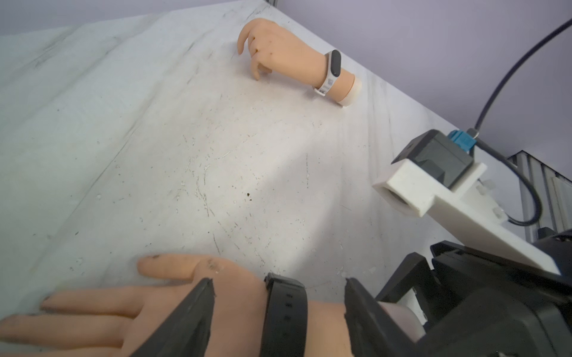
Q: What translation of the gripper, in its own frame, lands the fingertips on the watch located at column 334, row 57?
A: right by 8.2 cm / up by 10.1 cm / forward by 28.8 cm
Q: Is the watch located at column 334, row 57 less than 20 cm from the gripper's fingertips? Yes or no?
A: no
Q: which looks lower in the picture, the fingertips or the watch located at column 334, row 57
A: the fingertips
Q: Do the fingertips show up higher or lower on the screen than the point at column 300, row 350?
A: higher
